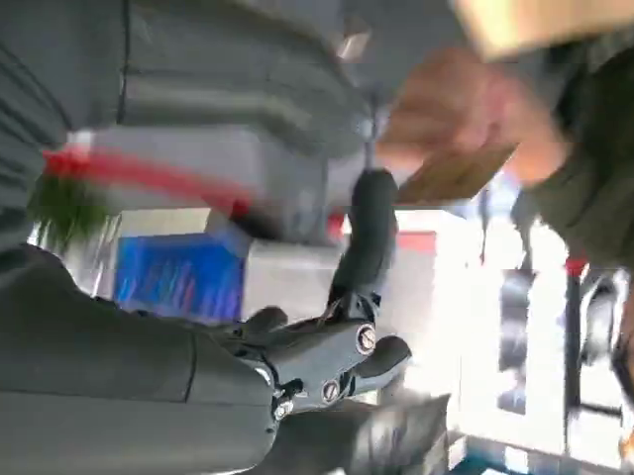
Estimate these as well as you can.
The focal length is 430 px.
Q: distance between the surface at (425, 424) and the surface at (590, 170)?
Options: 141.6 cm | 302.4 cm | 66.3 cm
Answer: 302.4 cm
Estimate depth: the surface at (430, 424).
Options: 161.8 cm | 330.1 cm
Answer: 330.1 cm
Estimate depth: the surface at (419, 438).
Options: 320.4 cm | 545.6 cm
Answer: 320.4 cm
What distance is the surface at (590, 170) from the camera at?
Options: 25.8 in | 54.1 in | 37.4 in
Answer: 25.8 in
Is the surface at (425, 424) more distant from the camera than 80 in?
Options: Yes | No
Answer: Yes
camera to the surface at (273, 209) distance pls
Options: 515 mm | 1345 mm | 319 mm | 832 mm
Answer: 1345 mm
